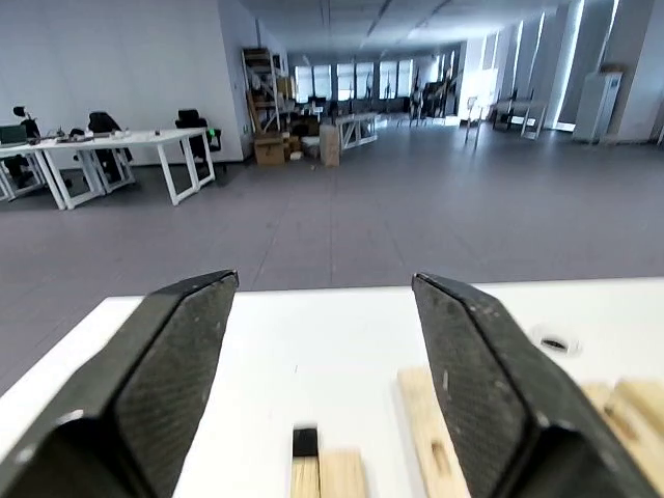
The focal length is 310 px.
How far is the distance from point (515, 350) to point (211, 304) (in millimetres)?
71

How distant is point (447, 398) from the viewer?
0.077 meters

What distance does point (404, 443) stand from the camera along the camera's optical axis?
1.064ft

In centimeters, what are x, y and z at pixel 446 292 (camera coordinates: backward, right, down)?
(-7.8, 2.8, 0.6)

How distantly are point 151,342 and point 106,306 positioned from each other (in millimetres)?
638

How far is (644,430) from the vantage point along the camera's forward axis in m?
0.311

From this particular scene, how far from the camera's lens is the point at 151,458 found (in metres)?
0.059

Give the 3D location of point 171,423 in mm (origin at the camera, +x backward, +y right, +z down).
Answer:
(-64, -33, 32)

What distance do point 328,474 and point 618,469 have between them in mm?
307

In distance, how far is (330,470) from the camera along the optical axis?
29.8cm

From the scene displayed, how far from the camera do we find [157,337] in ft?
0.200

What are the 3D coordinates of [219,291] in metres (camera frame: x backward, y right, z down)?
(-0.089, -0.033, 0.007)

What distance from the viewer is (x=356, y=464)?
0.302 metres

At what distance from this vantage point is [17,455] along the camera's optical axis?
42 mm

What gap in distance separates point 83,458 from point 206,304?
0.039m

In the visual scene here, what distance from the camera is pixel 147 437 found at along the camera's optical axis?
0.190ft

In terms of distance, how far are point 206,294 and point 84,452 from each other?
0.130 feet

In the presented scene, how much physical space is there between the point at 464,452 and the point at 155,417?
2.54 inches
